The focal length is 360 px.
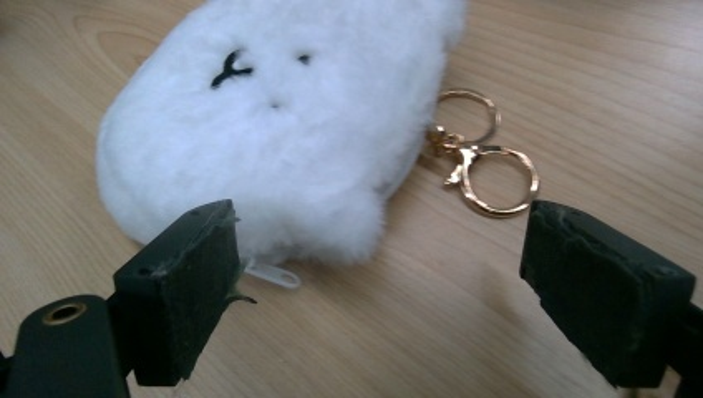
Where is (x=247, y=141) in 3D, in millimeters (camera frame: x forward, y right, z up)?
(116, -33, 18)

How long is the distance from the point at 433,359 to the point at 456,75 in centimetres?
11.6

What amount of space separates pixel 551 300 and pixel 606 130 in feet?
0.295

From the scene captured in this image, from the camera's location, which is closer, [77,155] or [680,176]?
[680,176]

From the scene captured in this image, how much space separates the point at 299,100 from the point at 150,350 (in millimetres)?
84

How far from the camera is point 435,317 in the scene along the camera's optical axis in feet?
0.384

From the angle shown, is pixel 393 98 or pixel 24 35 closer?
pixel 393 98

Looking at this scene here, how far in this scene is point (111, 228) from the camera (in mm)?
150

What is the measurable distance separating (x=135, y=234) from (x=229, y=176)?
0.043 m

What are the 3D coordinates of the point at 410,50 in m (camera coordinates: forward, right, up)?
(0.124, 0.021, 0.051)

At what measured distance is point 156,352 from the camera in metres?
0.063

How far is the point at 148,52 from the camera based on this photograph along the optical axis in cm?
19.7

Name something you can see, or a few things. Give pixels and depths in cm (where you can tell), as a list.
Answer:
- white plush (284, 125): 11.7 cm
- gold rings (483, 171)

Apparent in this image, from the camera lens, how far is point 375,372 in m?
0.112

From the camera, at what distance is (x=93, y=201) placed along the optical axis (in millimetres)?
157

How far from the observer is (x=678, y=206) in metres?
0.121

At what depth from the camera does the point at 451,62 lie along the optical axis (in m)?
0.162

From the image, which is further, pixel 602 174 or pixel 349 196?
pixel 602 174
